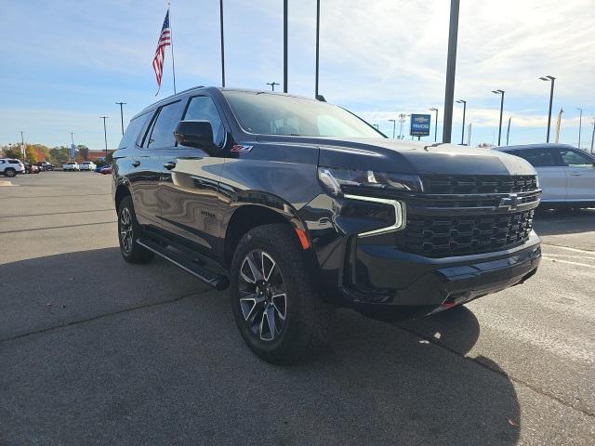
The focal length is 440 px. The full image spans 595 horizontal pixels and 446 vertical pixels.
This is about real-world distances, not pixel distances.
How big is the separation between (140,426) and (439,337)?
225cm

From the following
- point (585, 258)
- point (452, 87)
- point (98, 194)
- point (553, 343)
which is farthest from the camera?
point (98, 194)

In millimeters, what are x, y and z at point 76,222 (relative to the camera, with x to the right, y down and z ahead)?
(-4919, -10, 9891)

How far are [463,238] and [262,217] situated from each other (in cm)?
136

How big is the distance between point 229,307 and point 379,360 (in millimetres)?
1626

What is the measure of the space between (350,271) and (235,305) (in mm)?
1172

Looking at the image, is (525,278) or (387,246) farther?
(525,278)

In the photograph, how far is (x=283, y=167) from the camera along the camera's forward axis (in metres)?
2.85

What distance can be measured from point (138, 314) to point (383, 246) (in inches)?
99.0

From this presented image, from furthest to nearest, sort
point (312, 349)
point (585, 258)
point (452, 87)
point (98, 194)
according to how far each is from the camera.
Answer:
1. point (98, 194)
2. point (452, 87)
3. point (585, 258)
4. point (312, 349)

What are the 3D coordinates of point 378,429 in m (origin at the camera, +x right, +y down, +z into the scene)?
(0.42, 1.07, 2.30)

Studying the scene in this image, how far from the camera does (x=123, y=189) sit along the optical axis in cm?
582

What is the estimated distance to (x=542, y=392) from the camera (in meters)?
2.66

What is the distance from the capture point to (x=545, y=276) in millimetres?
5355

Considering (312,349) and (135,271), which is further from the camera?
(135,271)

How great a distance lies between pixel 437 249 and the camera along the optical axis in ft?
8.10

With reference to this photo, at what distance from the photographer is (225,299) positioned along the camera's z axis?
14.3 ft

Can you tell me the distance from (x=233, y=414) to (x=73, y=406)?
911 millimetres

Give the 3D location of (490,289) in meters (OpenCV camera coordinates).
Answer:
(1.15, 0.40, 2.65)

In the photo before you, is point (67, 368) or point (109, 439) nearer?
point (109, 439)

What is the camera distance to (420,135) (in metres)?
53.6

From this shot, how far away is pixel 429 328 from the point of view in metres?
3.64

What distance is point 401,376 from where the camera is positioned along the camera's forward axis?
9.37 ft
